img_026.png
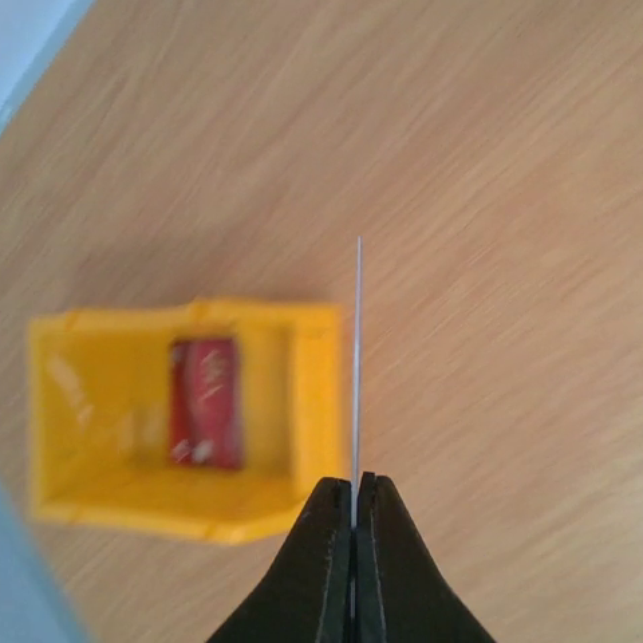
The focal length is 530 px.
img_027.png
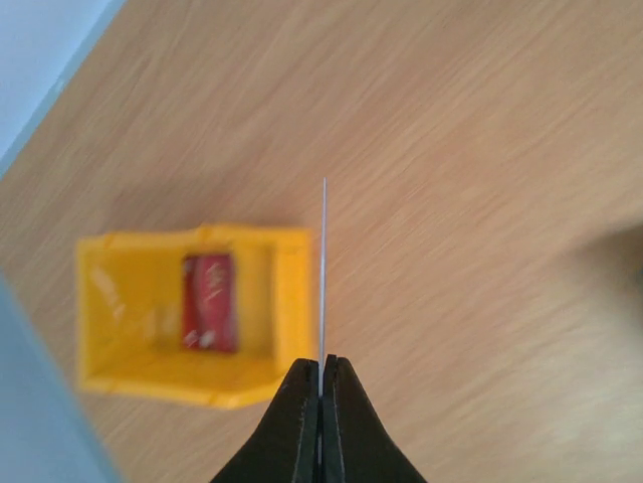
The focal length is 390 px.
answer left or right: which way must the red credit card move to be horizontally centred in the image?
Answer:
right
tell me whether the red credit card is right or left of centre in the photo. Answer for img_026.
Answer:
left
